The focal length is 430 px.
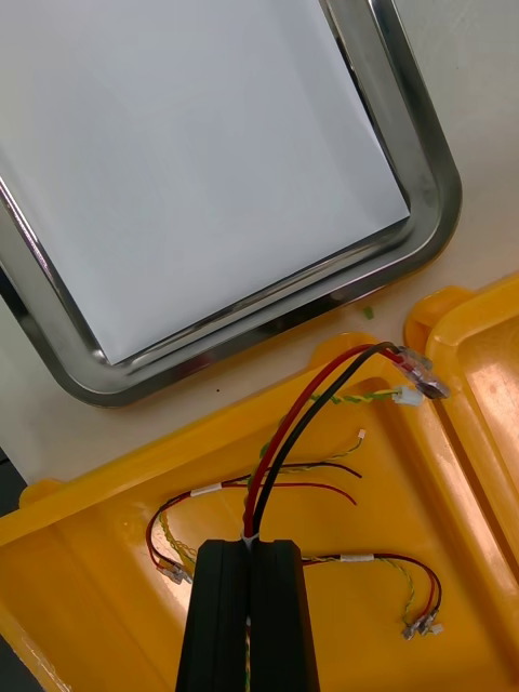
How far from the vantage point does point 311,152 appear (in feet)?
0.795

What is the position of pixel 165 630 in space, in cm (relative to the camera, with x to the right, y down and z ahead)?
(-6.9, 23.3, 34.5)

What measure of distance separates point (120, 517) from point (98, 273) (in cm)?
18.2

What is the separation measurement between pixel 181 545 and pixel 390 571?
0.156 m

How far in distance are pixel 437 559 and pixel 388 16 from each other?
333 mm

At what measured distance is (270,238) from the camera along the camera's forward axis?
0.841ft

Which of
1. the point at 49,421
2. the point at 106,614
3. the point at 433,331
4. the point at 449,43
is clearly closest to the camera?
the point at 433,331

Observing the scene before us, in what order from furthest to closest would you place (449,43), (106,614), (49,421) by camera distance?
(106,614) > (49,421) > (449,43)

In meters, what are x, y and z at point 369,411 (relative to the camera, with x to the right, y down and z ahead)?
(0.078, 0.043, 0.280)

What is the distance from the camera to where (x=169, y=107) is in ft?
0.797

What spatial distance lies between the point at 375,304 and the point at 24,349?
239 mm

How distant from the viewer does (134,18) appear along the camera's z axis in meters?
0.233

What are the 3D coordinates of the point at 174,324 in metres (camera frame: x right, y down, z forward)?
(-0.049, -0.013, 0.276)

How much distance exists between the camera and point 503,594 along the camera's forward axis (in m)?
0.235

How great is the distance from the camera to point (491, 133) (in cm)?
23.6

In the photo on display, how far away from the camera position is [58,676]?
278 millimetres

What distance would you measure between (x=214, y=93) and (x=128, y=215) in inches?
3.39

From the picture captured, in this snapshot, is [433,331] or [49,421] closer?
[433,331]

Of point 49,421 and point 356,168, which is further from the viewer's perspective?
point 49,421

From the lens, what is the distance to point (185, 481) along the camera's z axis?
30.6 centimetres

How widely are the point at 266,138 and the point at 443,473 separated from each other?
212mm

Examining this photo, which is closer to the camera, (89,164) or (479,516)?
(479,516)

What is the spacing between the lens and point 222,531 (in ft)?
1.036
